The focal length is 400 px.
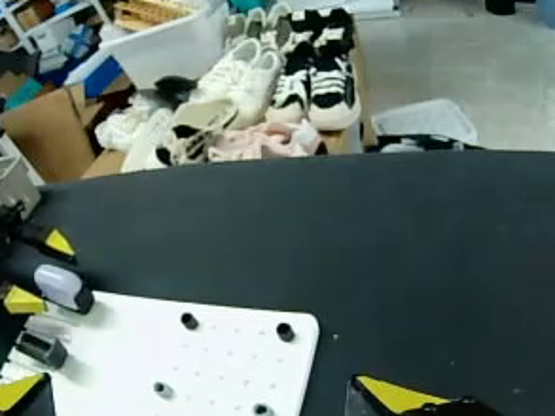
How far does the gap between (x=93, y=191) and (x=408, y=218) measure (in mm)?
402

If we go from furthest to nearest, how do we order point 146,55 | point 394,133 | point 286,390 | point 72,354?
1. point 394,133
2. point 146,55
3. point 72,354
4. point 286,390

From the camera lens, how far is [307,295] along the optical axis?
1.014ft

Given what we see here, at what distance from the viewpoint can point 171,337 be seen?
0.302 meters

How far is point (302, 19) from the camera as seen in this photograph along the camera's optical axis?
107.9 centimetres

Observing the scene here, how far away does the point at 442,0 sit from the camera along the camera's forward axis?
2.516 meters

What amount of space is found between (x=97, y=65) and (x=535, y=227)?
7.597ft

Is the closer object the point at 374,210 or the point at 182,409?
the point at 182,409

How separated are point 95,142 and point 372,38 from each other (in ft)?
5.710

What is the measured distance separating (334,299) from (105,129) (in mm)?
982

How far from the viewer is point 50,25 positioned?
3039 millimetres

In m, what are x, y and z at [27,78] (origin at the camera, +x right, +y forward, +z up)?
(-2.114, 2.859, 1.191)

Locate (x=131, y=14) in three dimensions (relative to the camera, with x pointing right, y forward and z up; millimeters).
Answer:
(-496, 1261, 719)

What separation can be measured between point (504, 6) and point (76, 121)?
2.714 m

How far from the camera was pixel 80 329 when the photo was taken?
329 mm

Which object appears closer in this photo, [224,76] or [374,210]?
[374,210]

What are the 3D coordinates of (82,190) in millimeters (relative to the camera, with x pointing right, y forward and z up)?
(-275, 519, 29)

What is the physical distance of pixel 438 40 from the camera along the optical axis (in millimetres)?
2110

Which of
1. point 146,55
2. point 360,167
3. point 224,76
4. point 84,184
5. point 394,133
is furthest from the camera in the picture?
point 394,133

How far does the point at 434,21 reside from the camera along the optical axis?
7.519 feet

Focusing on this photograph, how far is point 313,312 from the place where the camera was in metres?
0.297

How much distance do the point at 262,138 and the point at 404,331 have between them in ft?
1.788

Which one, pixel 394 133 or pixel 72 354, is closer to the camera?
pixel 72 354
